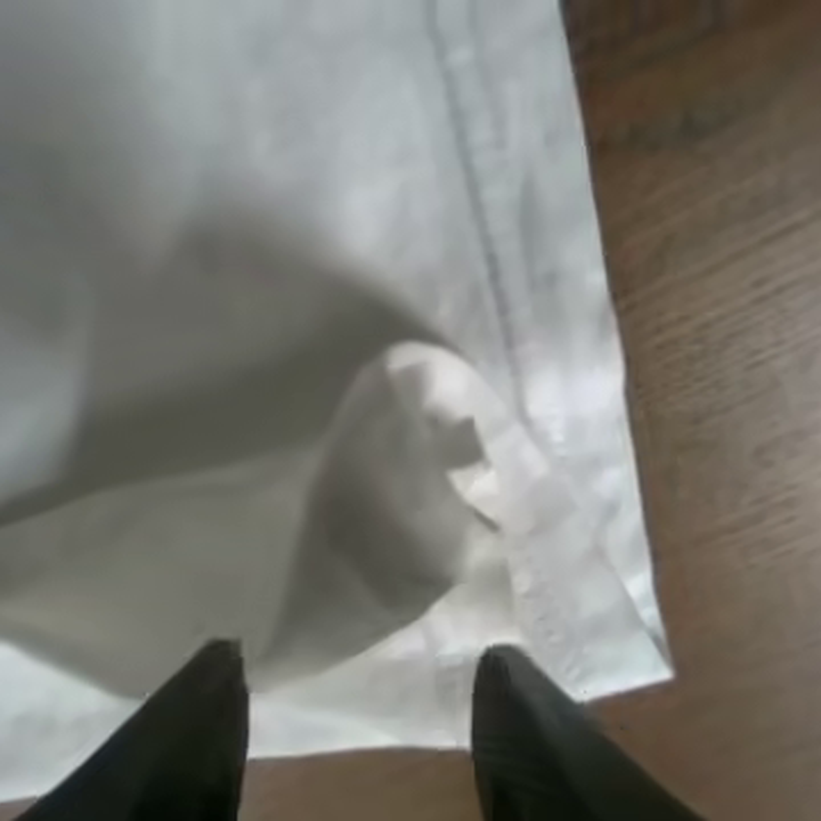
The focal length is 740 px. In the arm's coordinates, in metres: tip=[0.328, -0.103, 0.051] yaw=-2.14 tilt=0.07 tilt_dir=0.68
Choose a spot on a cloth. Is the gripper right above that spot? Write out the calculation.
Cloth: at (94, 343)
Going straight down, the gripper lands at: (377, 482)
Error right in the image: about -0.055 m
Error up in the image: about 0.025 m
Image right, in the arm's axes = (cos(yaw), sin(yaw)) = (cos(-2.14), sin(-2.14)) = (-0.539, -0.842)
Image up, in the arm's axes = (-sin(yaw), cos(yaw)) = (0.842, -0.539)
Move = error right * image right + error up * image up = -0.055 * (-0.539, -0.842) + 0.025 * (0.842, -0.539) = (0.051, 0.033) m
New position = tip + move = (0.328, -0.103) + (0.051, 0.033) = (0.379, -0.070) m
Length of the move = sqrt(0.051^2 + 0.033^2) = 0.061 m
Lined up (within 0.02 m)? 0.061 >= 0.02, so no
